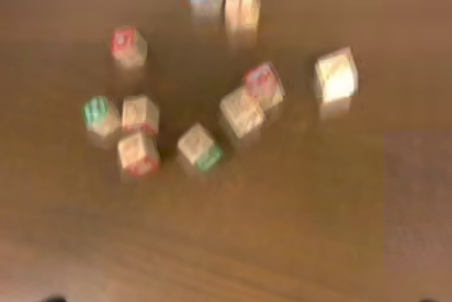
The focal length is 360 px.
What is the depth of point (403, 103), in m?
0.345
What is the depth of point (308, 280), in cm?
32.3
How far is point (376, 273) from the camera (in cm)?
30.9
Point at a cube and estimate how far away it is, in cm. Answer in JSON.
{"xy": [139, 111], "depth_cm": 39.2}
